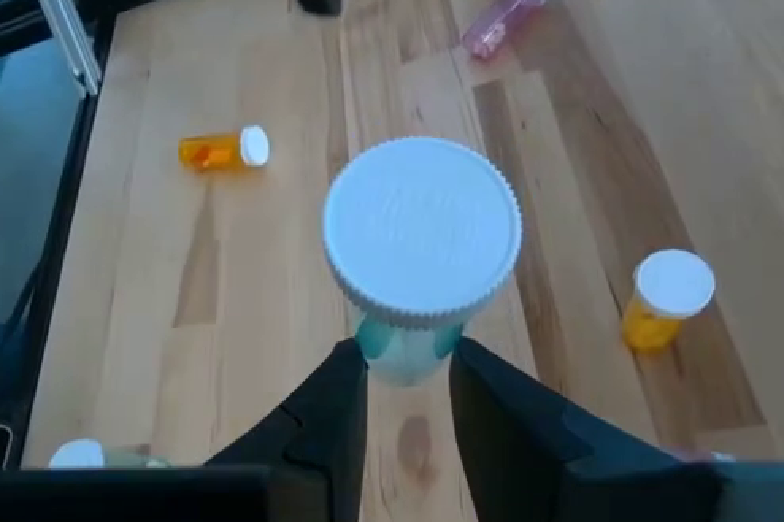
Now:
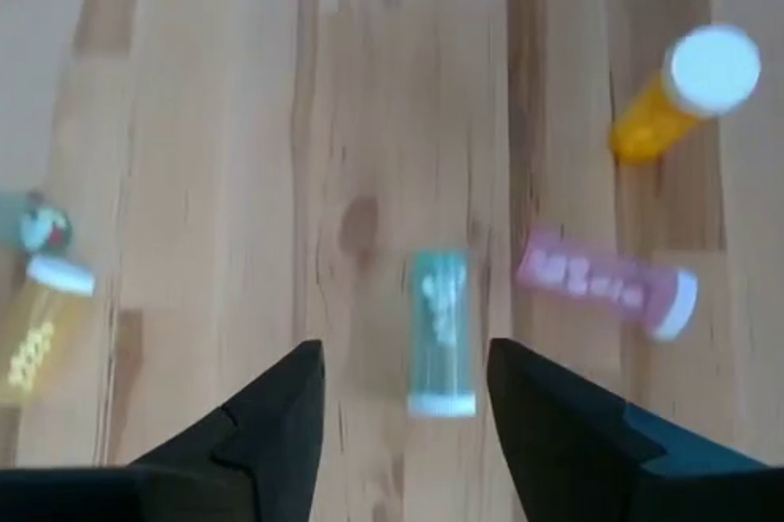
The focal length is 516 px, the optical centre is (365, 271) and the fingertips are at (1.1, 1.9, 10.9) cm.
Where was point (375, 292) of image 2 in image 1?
[437, 506]
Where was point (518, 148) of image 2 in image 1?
[541, 352]
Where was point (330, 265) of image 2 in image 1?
[393, 485]
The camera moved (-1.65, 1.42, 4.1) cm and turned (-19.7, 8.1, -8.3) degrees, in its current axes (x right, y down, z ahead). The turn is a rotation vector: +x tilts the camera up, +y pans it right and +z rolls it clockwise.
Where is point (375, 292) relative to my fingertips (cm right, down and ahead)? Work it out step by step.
In image 1: (437, 506)
Lens distortion: small
Without the rotation = (437, 506) rotated by (19.7, -8.1, 8.3) degrees = (341, 316)
Shift in x = 341 - 375 = -34 px
Pixels from centre = 341 - 365 = -24 px
Depth = (focal length * move right - pixels from centre * move ahead) / shift = (516 * (-1.65) - (-24) * 4.1) / (-34) = (-851.4 - (-98.4)) / (-34) = -753 / (-34) = 22.1 cm
Right of the camera = (x - centre x) * depth / focal length = (375 - 365) * 22.1 / 516 = 0.4 cm
Down from the camera = (y - centre y) * depth / focal length = (292 - 271) * 22.1 / 516 = 0.9 cm
Offset = (right, down, depth) - fingertips = (0.4, 0.9, 22.1) - (1.1, 1.9, 10.9) = (-0.7, -1.0, 11.2) cm
Is that point where the fingertips would close? no
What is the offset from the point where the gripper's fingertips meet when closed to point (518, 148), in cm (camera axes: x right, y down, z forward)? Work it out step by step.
In image 1: (541, 352)
Lens distortion: small
Without the rotation = (541, 352) rotated by (19.7, -8.1, 8.3) degrees = (462, 192)
Shift in x = 462 - 518 = -56 px
Pixels from centre = 462 - 365 = 97 px
Depth = (focal length * move right - pixels from centre * move ahead) / shift = (516 * (-1.65) - 97 * 4.1) / (-56) = (-851.4 - 397.7) / (-56) = -1249.1 / (-56) = 22.3 cm
Right of the camera = (x - centre x) * depth / focal length = (518 - 365) * 22.3 / 516 = 6.6 cm
Down from the camera = (y - centre y) * depth / focal length = (148 - 271) * 22.3 / 516 = -5.3 cm
Offset = (right, down, depth) - fingertips = (6.6, -5.3, 22.3) - (1.1, 1.9, 10.9) = (5.5, -7.2, 11.4) cm
Is that point where the fingertips would close? no
